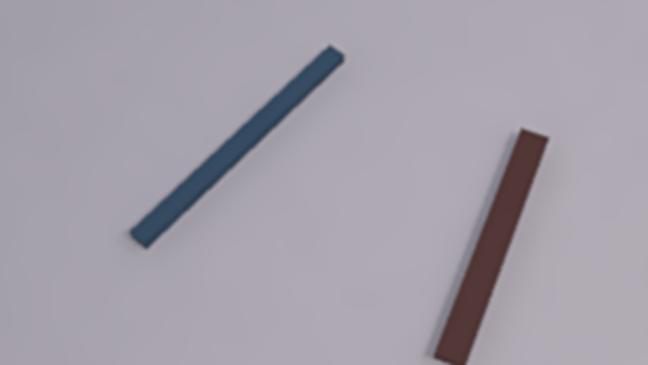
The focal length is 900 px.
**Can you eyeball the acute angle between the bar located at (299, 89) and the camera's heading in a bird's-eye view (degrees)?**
44

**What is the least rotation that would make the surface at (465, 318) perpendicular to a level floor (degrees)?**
90

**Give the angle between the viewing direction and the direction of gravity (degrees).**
31

